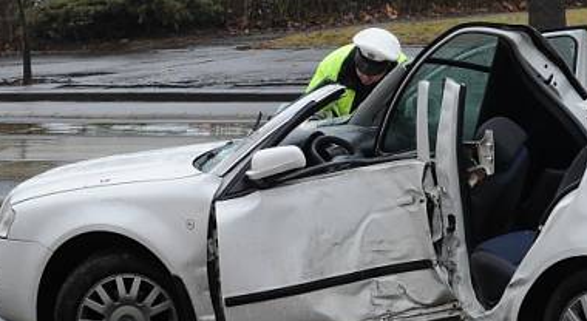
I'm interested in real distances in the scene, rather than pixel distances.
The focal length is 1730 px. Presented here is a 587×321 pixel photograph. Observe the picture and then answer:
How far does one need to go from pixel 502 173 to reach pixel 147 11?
2030 cm

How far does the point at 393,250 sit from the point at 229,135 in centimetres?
988

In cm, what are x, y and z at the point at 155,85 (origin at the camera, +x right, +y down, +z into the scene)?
(-176, -95, 2205)

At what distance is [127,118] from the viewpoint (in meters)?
19.7

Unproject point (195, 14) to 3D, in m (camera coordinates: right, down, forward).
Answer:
(-1.58, -2.34, 27.78)

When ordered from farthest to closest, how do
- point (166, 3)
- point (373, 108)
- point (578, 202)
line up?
point (166, 3) → point (373, 108) → point (578, 202)

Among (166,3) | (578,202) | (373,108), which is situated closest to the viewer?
(578,202)

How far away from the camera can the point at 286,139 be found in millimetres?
7723

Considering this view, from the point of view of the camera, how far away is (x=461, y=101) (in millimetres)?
7018

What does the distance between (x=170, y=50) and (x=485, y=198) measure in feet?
63.9

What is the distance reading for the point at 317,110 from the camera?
7.62 meters

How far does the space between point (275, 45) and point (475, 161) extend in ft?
59.7

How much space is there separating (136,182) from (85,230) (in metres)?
0.31

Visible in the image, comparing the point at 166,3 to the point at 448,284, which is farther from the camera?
the point at 166,3

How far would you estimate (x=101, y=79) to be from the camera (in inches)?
914

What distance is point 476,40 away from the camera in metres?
7.69

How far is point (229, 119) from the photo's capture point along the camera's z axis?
61.7 ft

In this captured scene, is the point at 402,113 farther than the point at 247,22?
No

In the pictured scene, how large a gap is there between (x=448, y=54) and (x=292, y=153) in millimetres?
1009

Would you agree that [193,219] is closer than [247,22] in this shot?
Yes

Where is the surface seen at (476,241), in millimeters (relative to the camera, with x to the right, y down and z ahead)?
(772, 342, 7336)

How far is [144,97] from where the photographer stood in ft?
69.8

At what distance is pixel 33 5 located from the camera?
1129 inches
